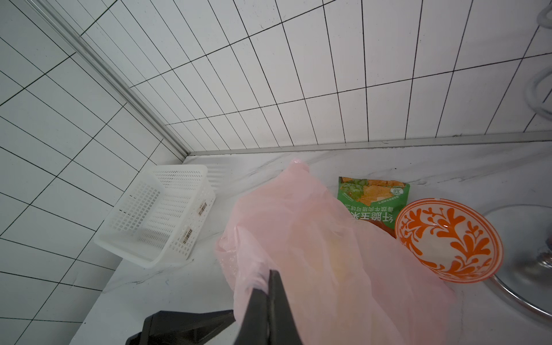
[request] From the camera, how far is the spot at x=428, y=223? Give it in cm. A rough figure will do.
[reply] About 32 cm
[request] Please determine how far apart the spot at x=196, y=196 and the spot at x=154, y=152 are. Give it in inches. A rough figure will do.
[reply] About 16 in
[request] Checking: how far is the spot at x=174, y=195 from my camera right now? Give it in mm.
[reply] About 699 mm
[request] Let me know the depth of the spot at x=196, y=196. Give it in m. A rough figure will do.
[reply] About 0.50 m
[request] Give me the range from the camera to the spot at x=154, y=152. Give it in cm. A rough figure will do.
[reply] About 77 cm
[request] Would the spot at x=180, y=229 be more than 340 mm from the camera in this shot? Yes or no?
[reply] Yes
